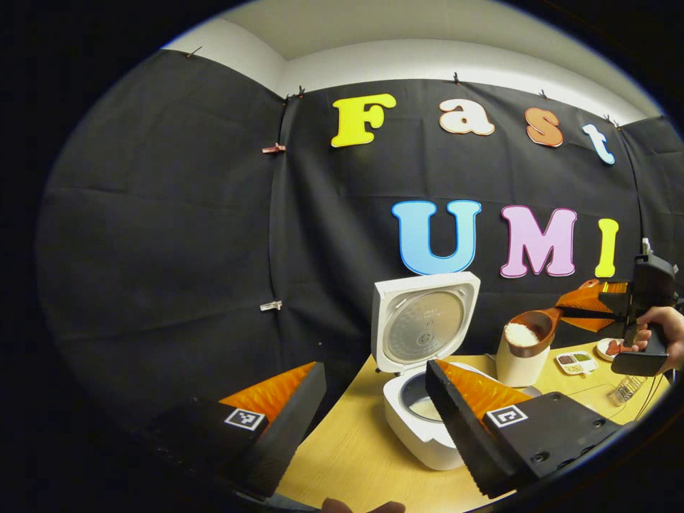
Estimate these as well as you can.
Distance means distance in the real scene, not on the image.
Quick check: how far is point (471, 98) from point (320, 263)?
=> about 107.6 cm
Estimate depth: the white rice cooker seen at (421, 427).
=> about 26.7 cm
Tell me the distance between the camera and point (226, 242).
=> about 72.9 cm
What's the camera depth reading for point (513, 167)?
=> about 63.6 cm
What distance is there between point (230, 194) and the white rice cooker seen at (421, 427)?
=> about 92.3 cm
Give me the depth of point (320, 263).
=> about 90.5 cm
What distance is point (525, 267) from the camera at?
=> about 64.3 cm
